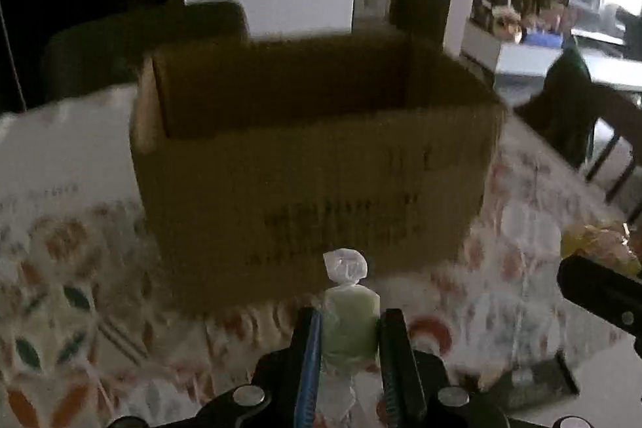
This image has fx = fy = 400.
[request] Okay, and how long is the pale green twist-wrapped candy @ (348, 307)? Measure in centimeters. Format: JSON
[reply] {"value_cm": 3.6}
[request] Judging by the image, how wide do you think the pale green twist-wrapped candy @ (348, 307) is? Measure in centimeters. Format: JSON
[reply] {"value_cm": 1.7}
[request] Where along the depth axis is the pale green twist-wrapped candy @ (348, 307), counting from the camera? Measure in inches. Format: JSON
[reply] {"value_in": 4.7}
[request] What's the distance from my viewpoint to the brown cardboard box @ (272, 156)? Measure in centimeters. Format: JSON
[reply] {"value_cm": 20.0}
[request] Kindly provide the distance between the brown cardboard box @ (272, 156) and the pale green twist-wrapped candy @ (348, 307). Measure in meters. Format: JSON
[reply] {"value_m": 0.107}
